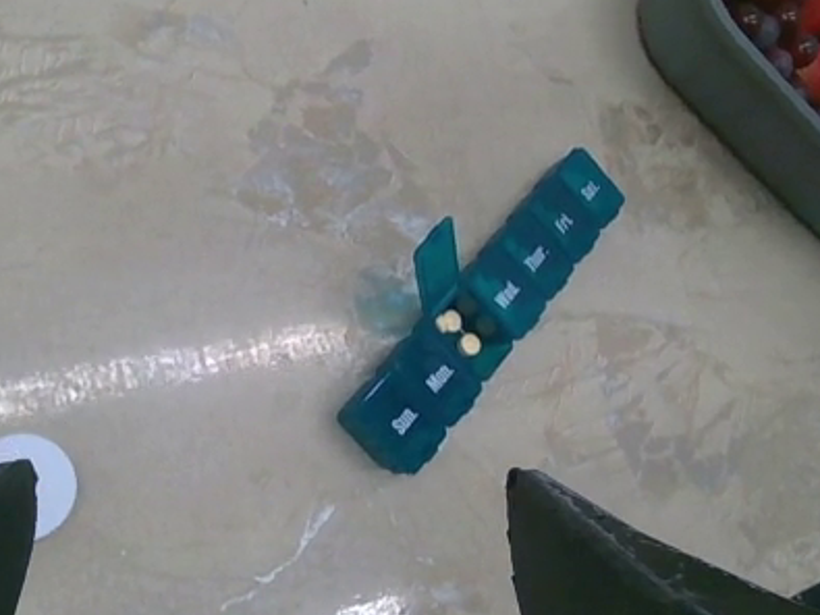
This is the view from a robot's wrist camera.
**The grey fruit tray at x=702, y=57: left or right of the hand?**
right

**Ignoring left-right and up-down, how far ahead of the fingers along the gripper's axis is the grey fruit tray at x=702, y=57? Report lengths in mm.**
339 mm

